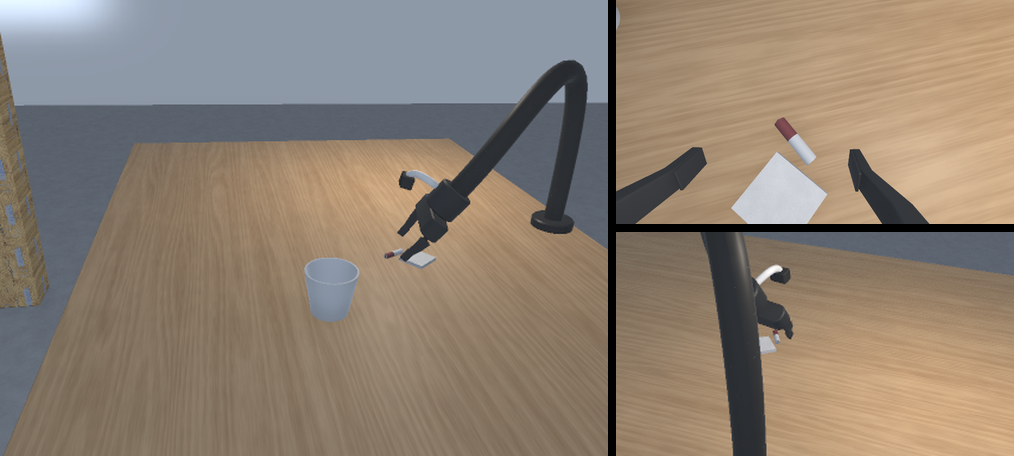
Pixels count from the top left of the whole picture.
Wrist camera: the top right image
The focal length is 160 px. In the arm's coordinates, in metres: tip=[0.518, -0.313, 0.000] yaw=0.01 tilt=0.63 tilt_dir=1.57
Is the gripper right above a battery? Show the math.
Battery: at (795, 140)
Spot straight below the gripper: (784, 154)
Error right in the picture ~ 0.010 m
Error up in the picture ~ 0.012 m
Picture right, in the arm's axes = (cos(yaw), sin(yaw)) = (cos(0.01), sin(0.01)) = (1.000, 0.010)
Picture up, in the arm's axes = (-sin(yaw), cos(yaw)) = (-0.010, 1.000)
Move = error right * picture right + error up * picture up = 0.010 * (1.000, 0.010) + 0.012 * (-0.010, 1.000) = (0.010, 0.012) m
Goal = tip + move = (0.518, -0.313) + (0.010, 0.012) = (0.528, -0.301) m
Distance to move = sqrt(0.010**2 + 0.012**2) = 0.016 m
Lined up (within 0.02 m)? 0.016 < 0.02, so yes
